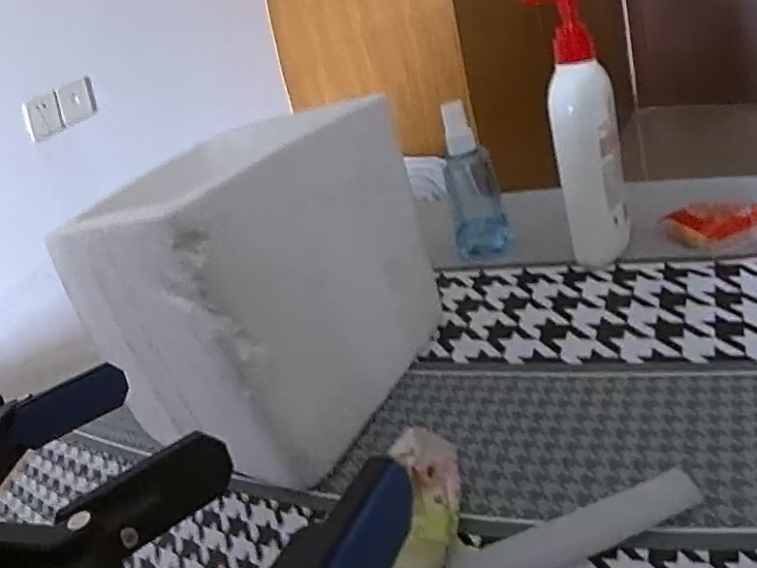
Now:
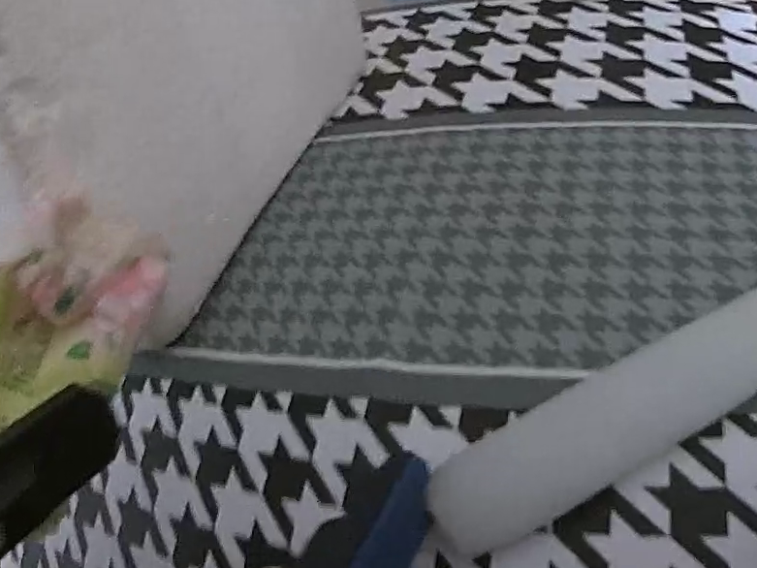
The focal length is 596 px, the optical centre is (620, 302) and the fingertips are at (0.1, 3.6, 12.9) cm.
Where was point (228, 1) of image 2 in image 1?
[353, 285]
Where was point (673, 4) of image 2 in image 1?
[658, 272]
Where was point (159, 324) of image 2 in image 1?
[305, 475]
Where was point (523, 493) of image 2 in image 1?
out of view
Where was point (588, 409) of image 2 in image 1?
[540, 538]
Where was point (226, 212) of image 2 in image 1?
[350, 414]
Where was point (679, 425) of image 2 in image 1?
[588, 549]
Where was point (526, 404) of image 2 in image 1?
[508, 535]
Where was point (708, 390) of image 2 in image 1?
[605, 532]
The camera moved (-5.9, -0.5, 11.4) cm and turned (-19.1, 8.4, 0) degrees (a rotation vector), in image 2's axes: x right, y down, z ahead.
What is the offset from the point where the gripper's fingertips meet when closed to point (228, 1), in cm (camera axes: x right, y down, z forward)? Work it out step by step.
Match in image 1: (353, 285)
Lens distortion: too large to triangulate
Estimated depth: about 14.2 cm
Right of the camera: about -12.6 cm
Down from the camera: about -9.7 cm
Offset = (right, down, depth) - fingertips = (-12.6, -9.7, 14.2) - (0.1, 3.6, 12.9) = (-12.7, -13.3, 1.3) cm
Would closing now pinch that exact spot? no
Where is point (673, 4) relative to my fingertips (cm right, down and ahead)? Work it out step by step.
Match in image 1: (658, 272)
Lens distortion: large, but it mostly cancels out here
With the camera's turn undone = (658, 272) rotated by (19.1, -8.4, 0) degrees = (569, 61)
Disparity in x = 569 - 673 = -104 px
Pixels from centre = 569 - 620 = -51 px
Depth = (focal length * move right - pixels from centre * move ahead) / disparity = (596 * (-5.9) - (-51) * 11.4) / (-104) = (-3516.4 - (-581.4)) / (-104) = -2935 / (-104) = 28.2 cm
Right of the camera: about 2.8 cm
Down from the camera: about -15.5 cm
Offset = (right, down, depth) - fingertips = (2.8, -15.5, 28.2) - (0.1, 3.6, 12.9) = (2.7, -19.1, 15.3) cm
Would closing now pinch that exact spot? no
